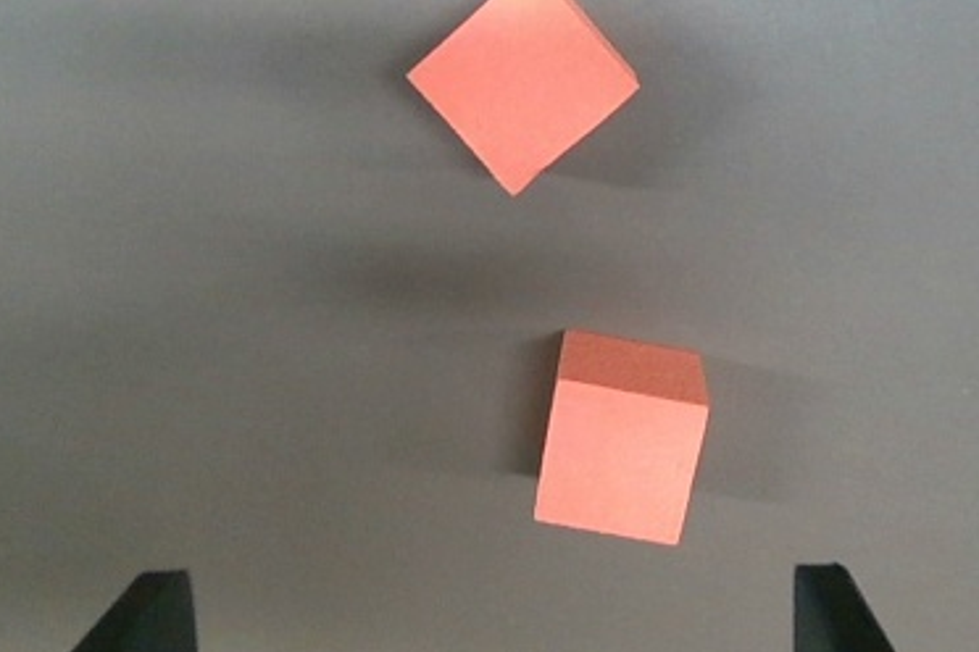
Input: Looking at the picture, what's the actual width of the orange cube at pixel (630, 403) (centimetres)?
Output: about 5.8 cm
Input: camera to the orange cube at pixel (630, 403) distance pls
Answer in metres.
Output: about 0.391 m
